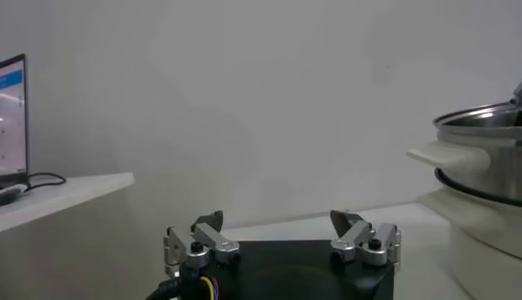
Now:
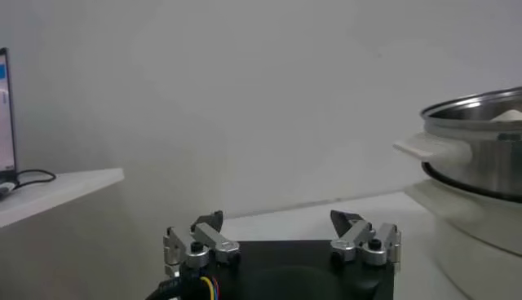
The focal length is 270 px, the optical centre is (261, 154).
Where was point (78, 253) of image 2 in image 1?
[83, 258]
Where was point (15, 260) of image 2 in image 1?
[20, 264]
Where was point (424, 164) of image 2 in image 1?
[438, 171]
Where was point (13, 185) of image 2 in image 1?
[25, 187]
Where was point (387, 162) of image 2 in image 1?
[397, 172]
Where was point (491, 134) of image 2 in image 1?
[509, 140]
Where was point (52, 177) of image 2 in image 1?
[62, 180]
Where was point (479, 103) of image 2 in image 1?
[492, 112]
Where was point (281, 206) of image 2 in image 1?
[289, 215]
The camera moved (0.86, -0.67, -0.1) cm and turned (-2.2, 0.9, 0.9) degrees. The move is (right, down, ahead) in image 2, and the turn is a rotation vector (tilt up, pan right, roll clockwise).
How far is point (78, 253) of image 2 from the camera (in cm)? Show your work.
Match in image 1: (83, 258)
Lens distortion: small
Without the rotation = (83, 258) rotated by (2.2, -0.9, -0.9) degrees = (81, 250)
Shift in x = 81 - 78 = 3 px, too small to triangulate
Estimated depth: about 76.7 cm
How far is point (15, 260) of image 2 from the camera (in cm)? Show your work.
Match in image 1: (20, 264)
Lens distortion: small
Without the rotation = (20, 264) rotated by (2.2, -0.9, -0.9) degrees = (18, 257)
Shift in x = 18 - 15 = 3 px, too small to triangulate
Estimated depth: about 79.3 cm
